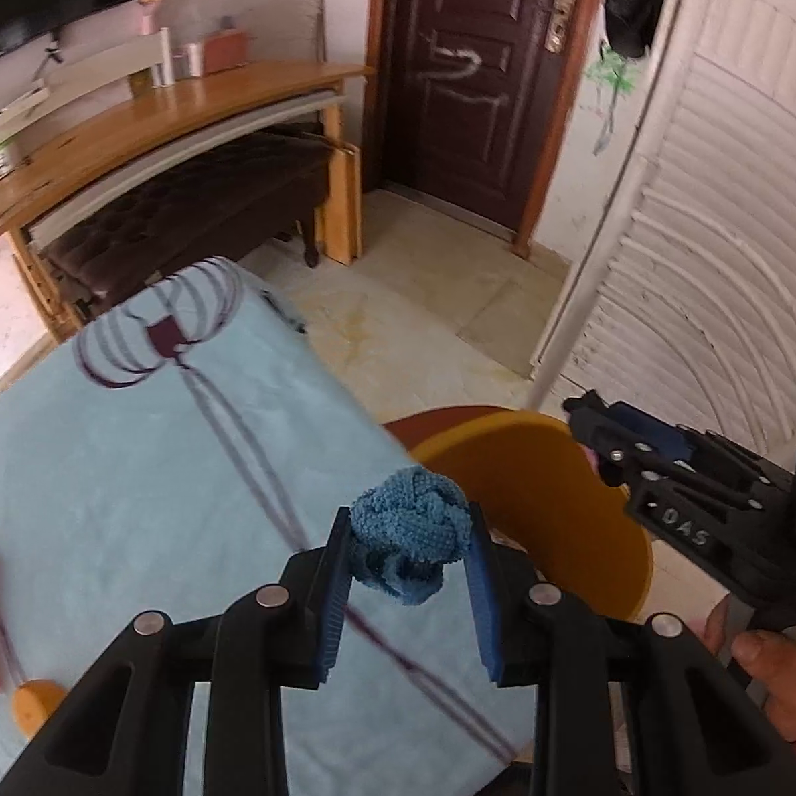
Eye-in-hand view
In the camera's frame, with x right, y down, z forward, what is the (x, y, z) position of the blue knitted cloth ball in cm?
(0.0, 3.3, 10.1)
